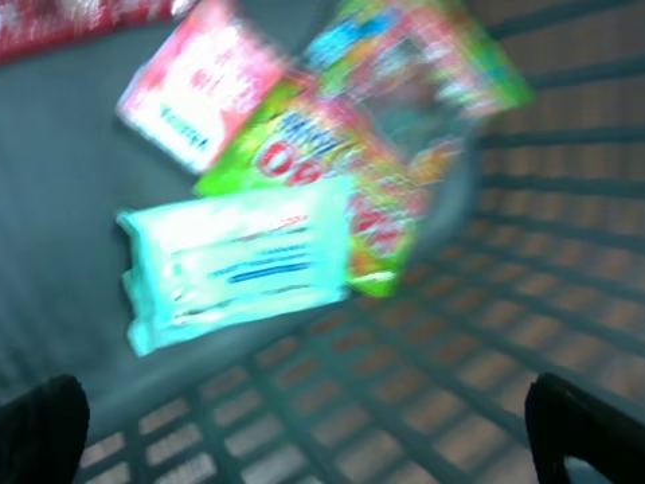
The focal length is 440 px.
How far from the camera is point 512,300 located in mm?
250

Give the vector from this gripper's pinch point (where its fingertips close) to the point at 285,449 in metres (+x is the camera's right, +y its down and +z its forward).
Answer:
(-0.014, 0.061, 0.103)

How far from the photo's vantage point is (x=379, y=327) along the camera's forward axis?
259 millimetres

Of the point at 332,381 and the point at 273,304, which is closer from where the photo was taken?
the point at 332,381

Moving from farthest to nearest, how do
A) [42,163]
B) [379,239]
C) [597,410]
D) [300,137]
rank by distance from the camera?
[379,239] > [300,137] > [42,163] > [597,410]

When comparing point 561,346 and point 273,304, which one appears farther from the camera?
point 273,304

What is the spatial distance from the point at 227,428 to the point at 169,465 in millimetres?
31

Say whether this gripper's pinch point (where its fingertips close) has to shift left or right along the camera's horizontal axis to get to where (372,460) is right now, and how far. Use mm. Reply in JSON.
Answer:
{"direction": "right", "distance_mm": 25}

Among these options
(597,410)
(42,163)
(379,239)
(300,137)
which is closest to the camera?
(597,410)

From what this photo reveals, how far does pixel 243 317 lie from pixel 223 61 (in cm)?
13.7

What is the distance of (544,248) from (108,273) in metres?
0.26

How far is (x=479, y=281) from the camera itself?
275 millimetres

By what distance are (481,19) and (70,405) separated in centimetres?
29.8

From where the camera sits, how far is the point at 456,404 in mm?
200

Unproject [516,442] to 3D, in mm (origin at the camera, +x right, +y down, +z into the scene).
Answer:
(78, 81, 175)

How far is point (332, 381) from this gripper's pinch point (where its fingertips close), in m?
0.14

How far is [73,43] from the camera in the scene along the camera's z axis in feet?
0.66

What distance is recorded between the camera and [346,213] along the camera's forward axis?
26.2cm

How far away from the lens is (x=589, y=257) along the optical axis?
0.25 meters

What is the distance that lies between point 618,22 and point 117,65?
0.818 ft

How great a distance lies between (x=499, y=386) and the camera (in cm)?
20.2

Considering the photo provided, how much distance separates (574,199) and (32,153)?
300 mm

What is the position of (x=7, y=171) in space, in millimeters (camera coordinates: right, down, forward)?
(-148, -33, 200)

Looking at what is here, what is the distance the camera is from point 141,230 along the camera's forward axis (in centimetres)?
20.7

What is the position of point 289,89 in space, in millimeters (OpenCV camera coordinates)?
(-18, -83, 238)

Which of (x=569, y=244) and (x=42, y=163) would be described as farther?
(x=569, y=244)

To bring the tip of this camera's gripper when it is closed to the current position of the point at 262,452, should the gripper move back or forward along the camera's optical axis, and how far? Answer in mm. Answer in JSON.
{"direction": "forward", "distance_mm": 104}
